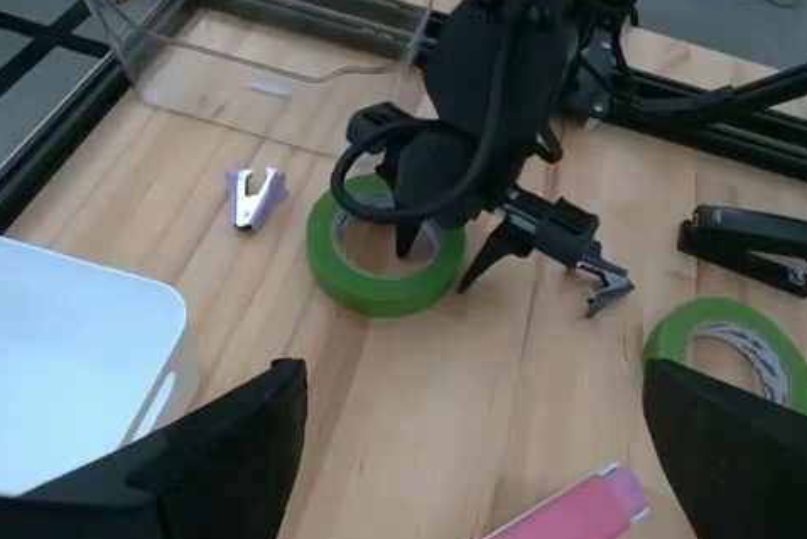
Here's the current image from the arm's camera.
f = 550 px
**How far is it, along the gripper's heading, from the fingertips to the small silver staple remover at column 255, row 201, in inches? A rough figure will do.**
13 inches.

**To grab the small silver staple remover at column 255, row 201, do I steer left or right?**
Left.

